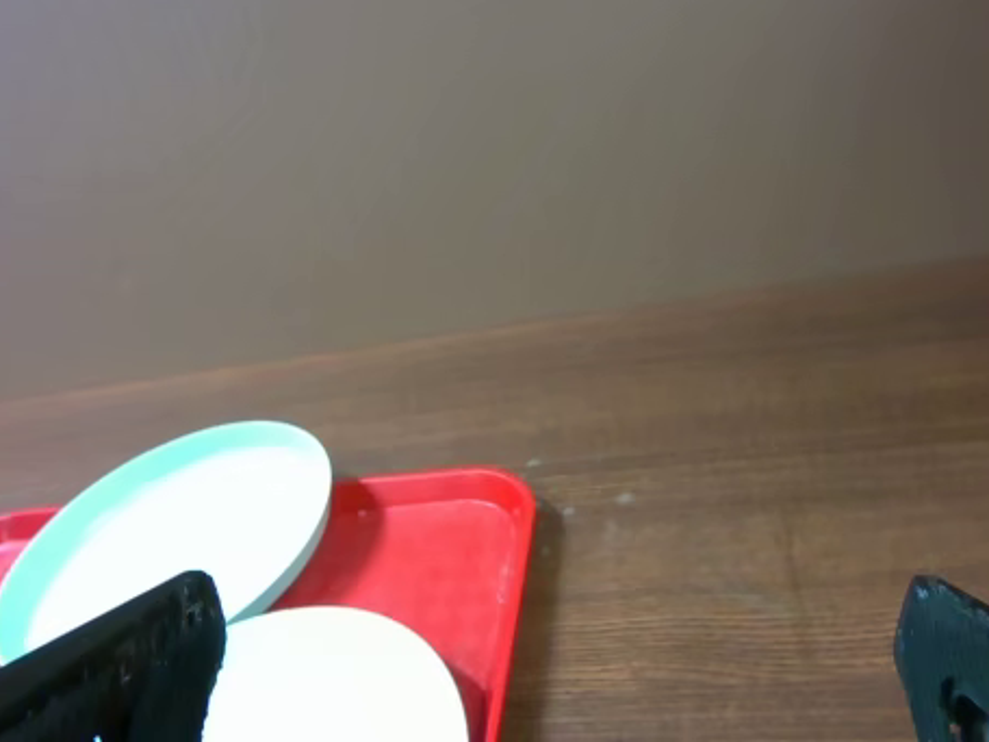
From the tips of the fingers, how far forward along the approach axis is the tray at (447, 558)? 21.9 centimetres
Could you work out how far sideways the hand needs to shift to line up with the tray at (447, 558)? 6.0 centimetres to the left
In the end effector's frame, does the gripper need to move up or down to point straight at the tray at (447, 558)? down
